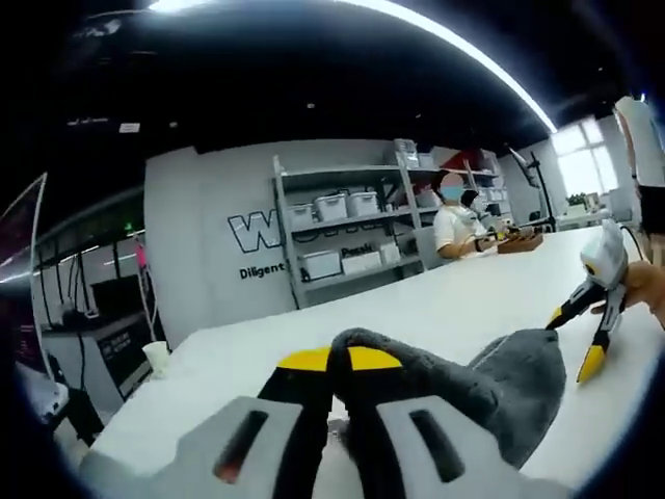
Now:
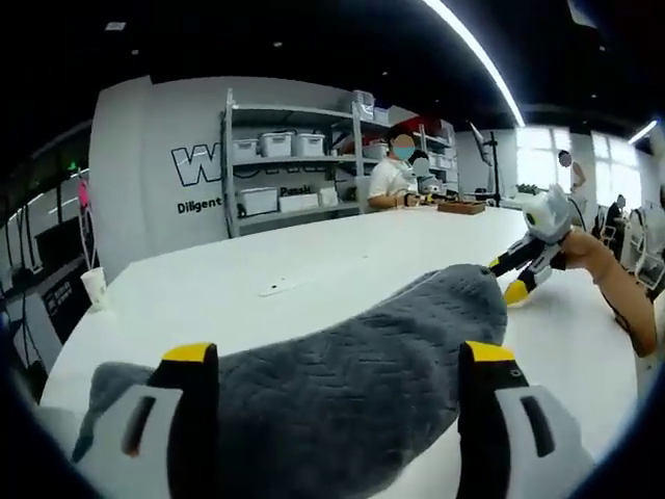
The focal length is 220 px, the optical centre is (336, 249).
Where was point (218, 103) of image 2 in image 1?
[267, 170]
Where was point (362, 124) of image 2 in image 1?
[410, 173]
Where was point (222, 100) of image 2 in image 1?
[270, 167]
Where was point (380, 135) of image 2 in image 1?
[429, 180]
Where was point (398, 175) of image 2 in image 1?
[457, 221]
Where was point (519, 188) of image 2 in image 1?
[569, 201]
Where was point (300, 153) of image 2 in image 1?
[356, 213]
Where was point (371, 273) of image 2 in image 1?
[438, 348]
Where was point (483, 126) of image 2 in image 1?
[521, 144]
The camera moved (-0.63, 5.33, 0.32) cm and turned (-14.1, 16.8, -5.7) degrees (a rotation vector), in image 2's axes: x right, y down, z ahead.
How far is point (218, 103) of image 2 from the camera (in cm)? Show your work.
Same point in image 1: (267, 170)
Lens distortion: too large to triangulate
Estimated depth ≈ 192.7 cm
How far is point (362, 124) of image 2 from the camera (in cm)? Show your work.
Same point in image 1: (410, 173)
Lens distortion: too large to triangulate
Estimated depth ≈ 263.6 cm
